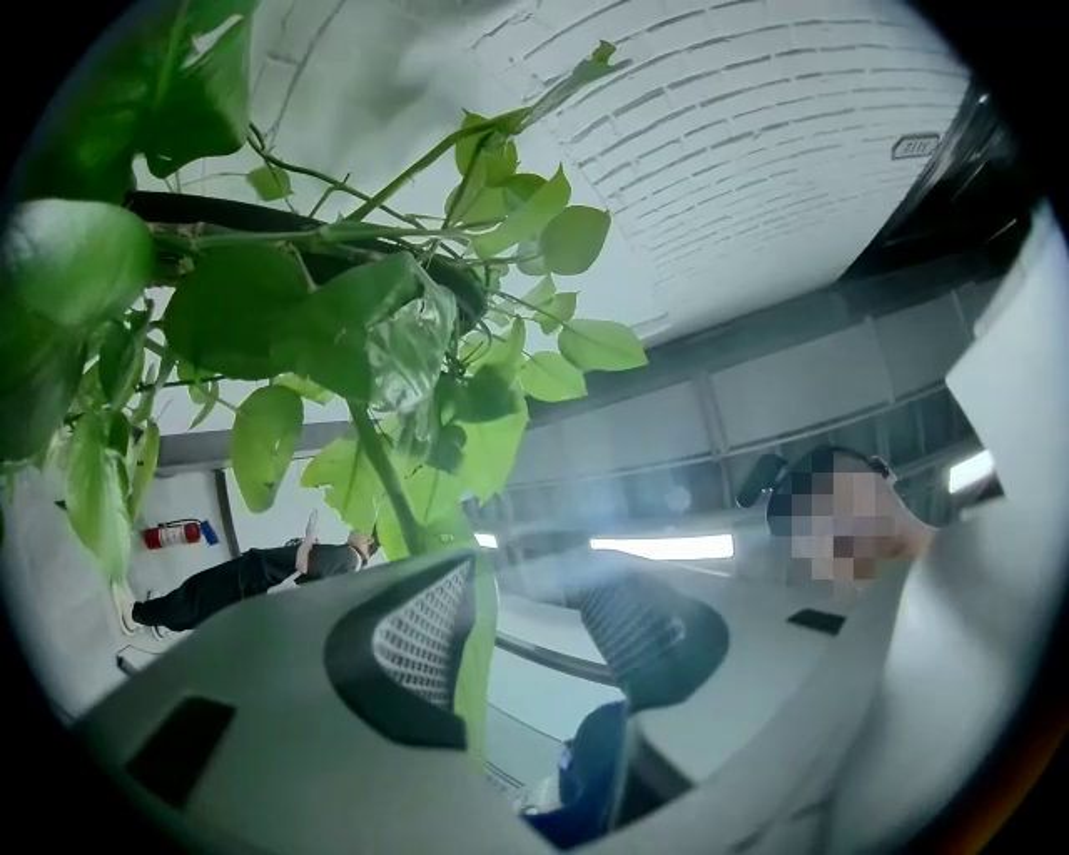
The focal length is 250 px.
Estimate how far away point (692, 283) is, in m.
1.024
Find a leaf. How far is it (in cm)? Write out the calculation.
Location: (595, 346)
Edge pixels: (558, 344), (640, 344)
Size in the image = 640 − 558 = 82 px
Physical size ≈ 14.6 cm
Depth = focal length × physical size ÷ size in the image = 250 × 14.6 ÷ 82 = 44.5 cm
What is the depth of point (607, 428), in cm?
205.9
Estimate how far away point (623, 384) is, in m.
2.243
